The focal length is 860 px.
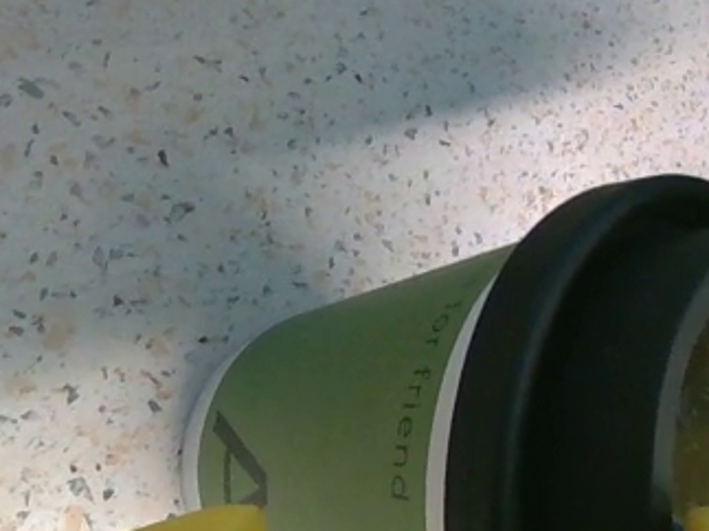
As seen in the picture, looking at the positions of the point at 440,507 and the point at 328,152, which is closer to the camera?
the point at 440,507

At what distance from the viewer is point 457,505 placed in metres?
0.091

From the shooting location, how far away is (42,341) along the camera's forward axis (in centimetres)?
17.3

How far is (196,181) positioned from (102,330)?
1.52 inches

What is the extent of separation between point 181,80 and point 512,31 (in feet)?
0.375

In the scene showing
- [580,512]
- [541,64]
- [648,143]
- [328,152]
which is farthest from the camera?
[648,143]

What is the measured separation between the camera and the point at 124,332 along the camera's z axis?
18.2cm

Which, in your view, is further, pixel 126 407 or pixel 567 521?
pixel 126 407

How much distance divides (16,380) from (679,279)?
12.7 cm

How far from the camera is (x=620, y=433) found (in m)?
0.086

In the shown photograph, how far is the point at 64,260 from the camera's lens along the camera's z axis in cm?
17.7

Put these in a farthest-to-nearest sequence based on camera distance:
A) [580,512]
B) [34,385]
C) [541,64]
1. [541,64]
2. [34,385]
3. [580,512]

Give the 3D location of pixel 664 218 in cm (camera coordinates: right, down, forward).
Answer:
(4.1, -0.6, 10.9)

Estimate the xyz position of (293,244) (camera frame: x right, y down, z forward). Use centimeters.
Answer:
(-1.4, -0.5, 20.7)

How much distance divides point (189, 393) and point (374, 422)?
83mm

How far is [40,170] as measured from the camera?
0.176 metres

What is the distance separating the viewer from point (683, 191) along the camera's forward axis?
11.0 cm

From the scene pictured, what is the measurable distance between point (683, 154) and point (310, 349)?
0.215 m

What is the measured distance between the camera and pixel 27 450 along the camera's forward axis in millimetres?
169

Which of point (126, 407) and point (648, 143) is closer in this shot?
point (126, 407)

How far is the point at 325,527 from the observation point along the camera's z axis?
0.123 meters

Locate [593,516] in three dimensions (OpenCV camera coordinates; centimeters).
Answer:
(2.5, 2.6, 8.7)
